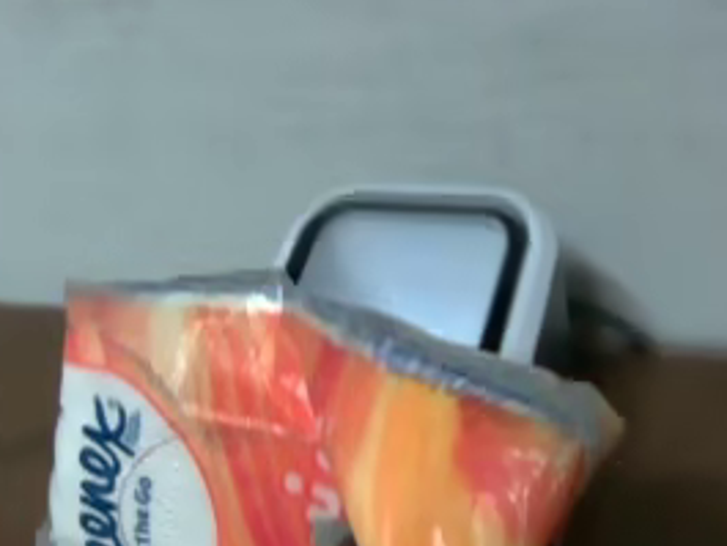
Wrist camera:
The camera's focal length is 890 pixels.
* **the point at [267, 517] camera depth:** 3.8 in
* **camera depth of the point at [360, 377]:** 3.4 in
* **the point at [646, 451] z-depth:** 11.6 in
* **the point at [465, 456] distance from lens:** 3.1 in
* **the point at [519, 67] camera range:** 10.9 in
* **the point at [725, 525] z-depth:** 10.3 in
